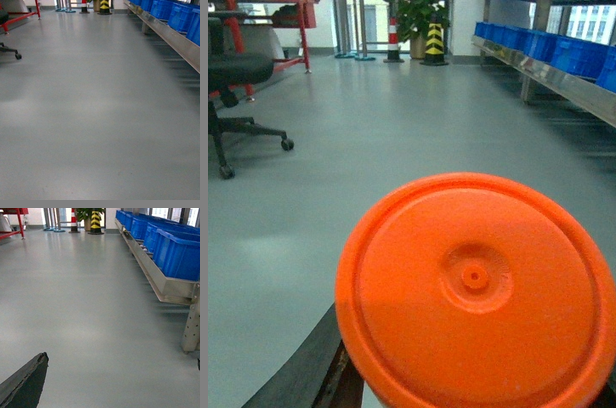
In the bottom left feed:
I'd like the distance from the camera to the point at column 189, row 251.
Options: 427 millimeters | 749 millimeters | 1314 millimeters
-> 749 millimeters
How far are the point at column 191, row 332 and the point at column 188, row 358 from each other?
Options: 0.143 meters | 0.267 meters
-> 0.143 meters
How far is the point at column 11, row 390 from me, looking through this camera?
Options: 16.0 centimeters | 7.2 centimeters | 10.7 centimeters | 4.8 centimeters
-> 7.2 centimeters
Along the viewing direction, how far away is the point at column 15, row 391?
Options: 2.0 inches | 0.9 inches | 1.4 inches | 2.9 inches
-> 2.9 inches
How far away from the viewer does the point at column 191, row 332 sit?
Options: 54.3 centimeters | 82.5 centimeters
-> 82.5 centimeters
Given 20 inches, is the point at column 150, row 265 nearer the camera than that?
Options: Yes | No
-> No
